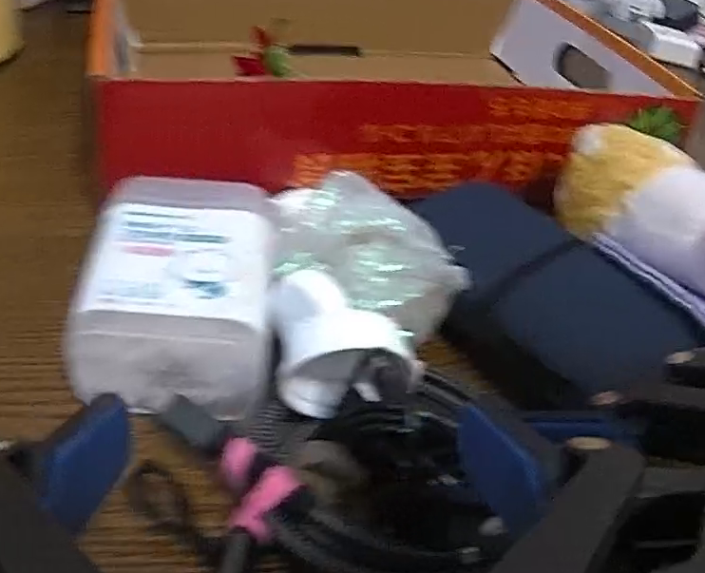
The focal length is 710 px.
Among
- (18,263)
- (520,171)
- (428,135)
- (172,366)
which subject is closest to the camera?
(172,366)

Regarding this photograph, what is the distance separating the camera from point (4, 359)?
23.6cm

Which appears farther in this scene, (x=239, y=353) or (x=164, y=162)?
(x=164, y=162)

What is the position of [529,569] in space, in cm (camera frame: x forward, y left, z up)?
(7.1, -2.0, -3.1)

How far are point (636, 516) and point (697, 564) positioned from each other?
0.02m

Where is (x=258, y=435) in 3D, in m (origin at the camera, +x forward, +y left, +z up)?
(0.213, 0.028, -0.046)

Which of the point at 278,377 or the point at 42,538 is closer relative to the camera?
the point at 42,538

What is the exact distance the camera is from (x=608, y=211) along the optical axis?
0.968ft

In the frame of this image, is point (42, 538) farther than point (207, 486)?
No

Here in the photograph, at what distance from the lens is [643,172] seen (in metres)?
0.29

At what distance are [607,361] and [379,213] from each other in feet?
0.31

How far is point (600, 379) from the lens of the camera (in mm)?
228

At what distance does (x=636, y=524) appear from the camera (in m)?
0.09

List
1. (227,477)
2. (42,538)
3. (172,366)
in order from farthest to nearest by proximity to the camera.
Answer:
(172,366), (227,477), (42,538)

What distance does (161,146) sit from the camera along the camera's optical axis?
290 mm

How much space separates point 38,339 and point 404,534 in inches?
6.02

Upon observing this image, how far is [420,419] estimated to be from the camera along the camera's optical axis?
191 millimetres

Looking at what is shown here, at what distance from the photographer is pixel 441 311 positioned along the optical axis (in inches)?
9.89

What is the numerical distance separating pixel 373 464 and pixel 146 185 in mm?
136

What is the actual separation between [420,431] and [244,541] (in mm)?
57

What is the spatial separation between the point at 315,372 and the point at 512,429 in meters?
0.09

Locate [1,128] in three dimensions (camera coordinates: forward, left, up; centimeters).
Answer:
(36.8, 20.4, 9.1)

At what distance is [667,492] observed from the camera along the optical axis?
8.8 centimetres
